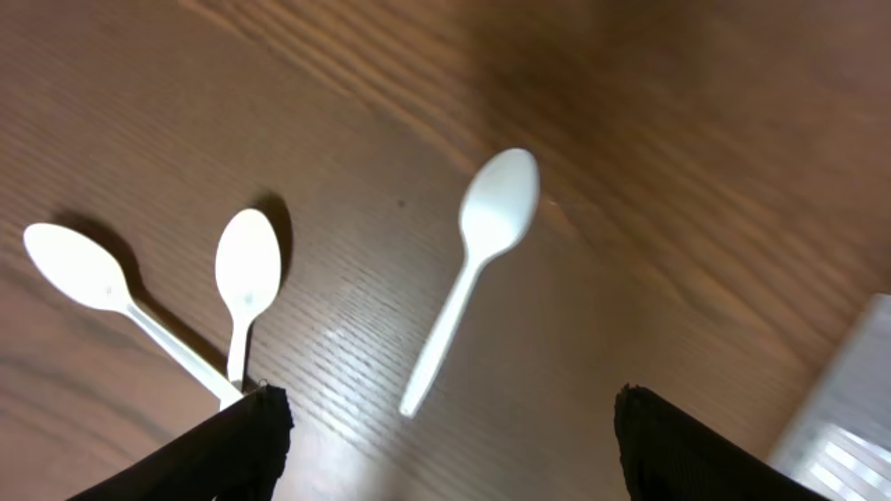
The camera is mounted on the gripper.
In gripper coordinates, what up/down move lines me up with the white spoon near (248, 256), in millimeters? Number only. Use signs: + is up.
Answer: -42
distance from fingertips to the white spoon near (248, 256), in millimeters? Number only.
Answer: 196
